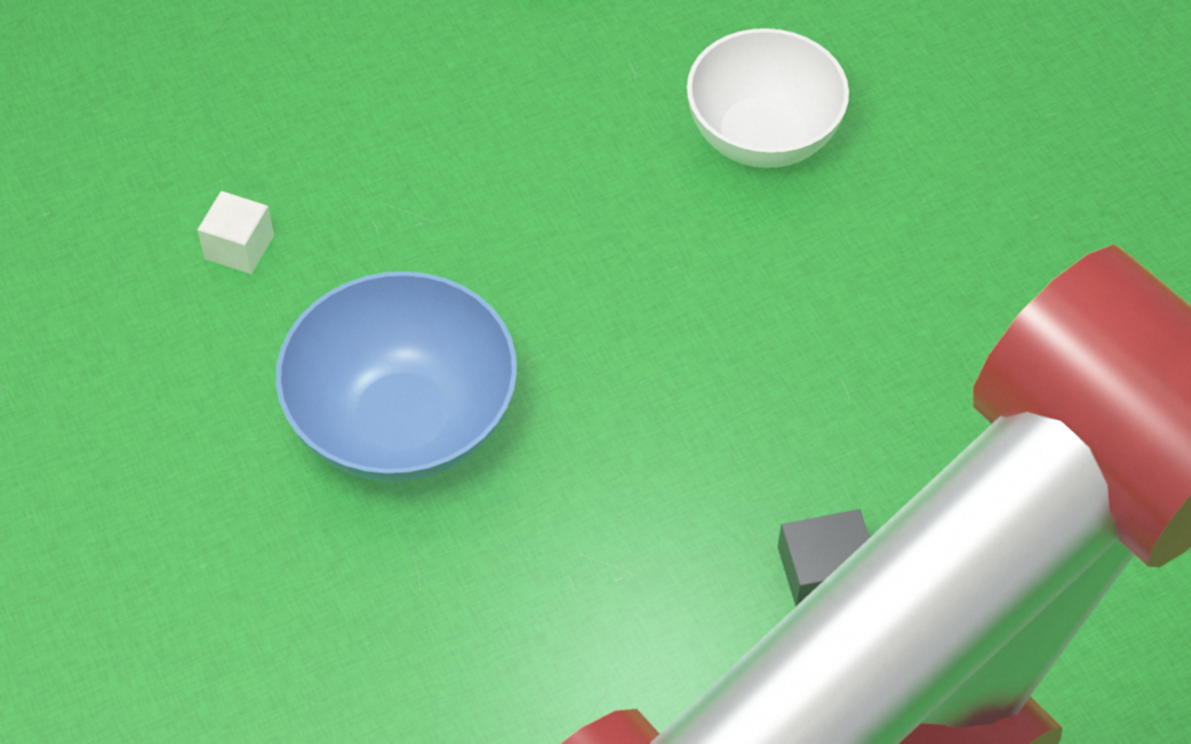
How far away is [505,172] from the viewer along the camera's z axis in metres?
1.47

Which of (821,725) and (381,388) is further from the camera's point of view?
(381,388)

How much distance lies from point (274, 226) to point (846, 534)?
0.45m

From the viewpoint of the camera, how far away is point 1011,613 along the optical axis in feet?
2.89

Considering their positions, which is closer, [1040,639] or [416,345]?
[1040,639]

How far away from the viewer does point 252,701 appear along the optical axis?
1251 millimetres

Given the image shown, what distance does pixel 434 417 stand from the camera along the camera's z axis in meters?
1.35

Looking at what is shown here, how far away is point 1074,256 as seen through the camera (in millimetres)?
1432

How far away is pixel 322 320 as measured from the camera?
4.438 ft

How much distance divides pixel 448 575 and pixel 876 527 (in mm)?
268

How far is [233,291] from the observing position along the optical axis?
4.639 ft

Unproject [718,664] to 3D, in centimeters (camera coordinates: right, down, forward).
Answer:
(7.4, 17.6, 126.5)

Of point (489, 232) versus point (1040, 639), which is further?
point (489, 232)

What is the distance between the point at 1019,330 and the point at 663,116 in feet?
2.12

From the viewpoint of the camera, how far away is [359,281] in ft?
4.44

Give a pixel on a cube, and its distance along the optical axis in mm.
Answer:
[235,232], 1397 mm

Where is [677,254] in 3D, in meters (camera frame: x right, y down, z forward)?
(0.056, -0.080, 1.432)

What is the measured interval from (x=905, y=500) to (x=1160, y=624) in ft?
0.56
